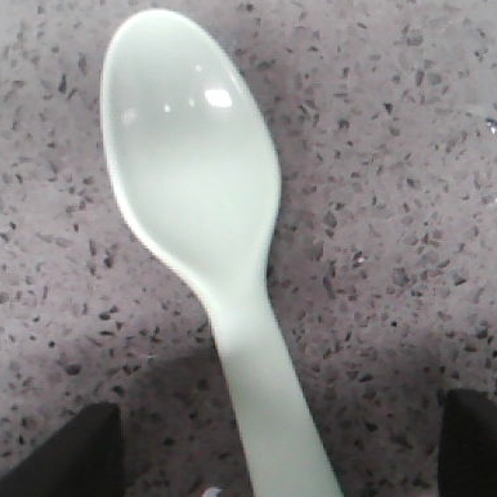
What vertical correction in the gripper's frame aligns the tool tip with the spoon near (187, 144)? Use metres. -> up by 0.049 metres
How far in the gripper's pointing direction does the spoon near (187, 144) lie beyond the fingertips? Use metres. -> 0.038 metres
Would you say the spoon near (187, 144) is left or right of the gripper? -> left
